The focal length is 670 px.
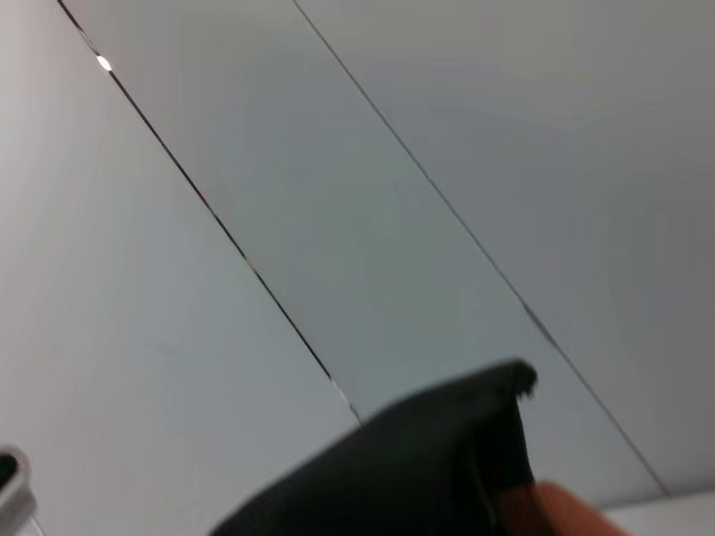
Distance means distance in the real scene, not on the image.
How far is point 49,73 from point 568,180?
0.775 meters

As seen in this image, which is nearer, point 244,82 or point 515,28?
point 515,28

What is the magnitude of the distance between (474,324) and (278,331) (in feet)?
1.160

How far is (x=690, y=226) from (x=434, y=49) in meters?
0.273

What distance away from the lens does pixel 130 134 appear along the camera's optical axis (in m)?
1.010

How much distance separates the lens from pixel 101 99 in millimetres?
1012

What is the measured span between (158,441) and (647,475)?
0.570 metres

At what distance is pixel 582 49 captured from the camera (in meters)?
0.543

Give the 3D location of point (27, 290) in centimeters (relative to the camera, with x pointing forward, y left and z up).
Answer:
(86.3, 42.7, -2.7)

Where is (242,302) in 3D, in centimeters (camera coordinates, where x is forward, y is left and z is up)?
(98.4, 17.7, -4.8)

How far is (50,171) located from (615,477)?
0.803 meters

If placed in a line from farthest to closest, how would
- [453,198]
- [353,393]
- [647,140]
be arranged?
[353,393] → [453,198] → [647,140]

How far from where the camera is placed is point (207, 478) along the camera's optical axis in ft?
2.844

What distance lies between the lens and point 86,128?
984 millimetres

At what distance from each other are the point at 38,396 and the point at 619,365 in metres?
0.660

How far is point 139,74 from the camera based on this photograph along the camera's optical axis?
97.9cm

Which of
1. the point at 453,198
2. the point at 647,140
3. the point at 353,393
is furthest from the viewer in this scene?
the point at 353,393

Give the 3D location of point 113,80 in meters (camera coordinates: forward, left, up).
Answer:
(1.033, 0.381, 0.286)

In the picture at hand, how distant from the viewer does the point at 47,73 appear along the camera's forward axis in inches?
38.91

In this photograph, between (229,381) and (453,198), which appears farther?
(229,381)

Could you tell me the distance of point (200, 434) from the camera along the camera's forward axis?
88.5cm

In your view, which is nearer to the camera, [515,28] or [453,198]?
[515,28]

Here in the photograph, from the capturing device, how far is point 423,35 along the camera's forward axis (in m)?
0.633
